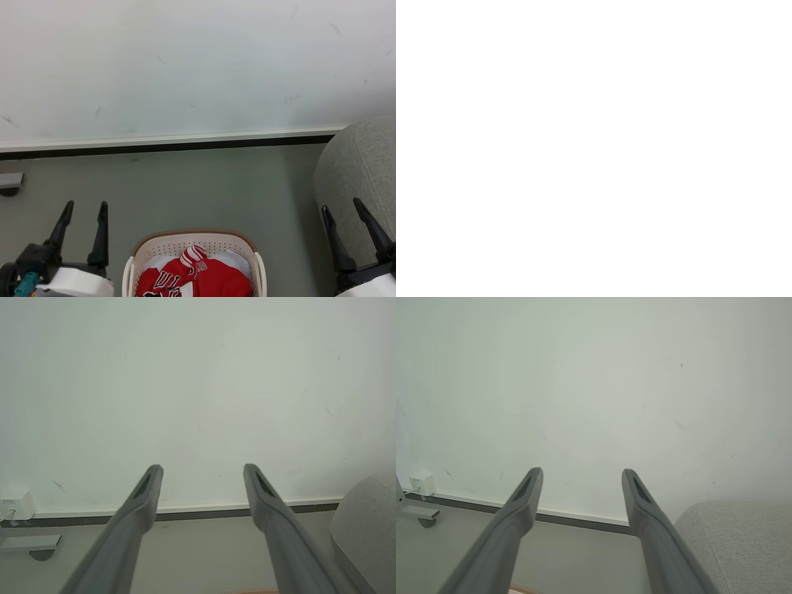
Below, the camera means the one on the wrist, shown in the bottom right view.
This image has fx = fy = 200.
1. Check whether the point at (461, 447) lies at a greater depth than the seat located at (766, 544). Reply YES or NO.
YES
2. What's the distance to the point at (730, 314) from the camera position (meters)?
approx. 0.490 meters
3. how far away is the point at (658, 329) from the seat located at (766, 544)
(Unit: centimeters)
approx. 50.7 centimeters
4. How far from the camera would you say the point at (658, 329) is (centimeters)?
approx. 52.9 centimeters
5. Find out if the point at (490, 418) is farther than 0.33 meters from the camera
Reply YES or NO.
YES
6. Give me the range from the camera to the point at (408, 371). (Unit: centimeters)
approx. 70.3 centimeters
